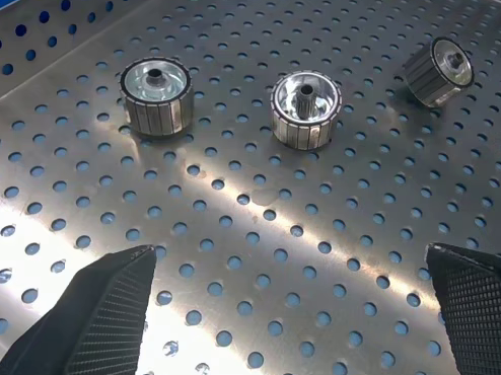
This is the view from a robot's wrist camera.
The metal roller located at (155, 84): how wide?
~3.8 cm
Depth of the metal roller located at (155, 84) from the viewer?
~22.0 cm
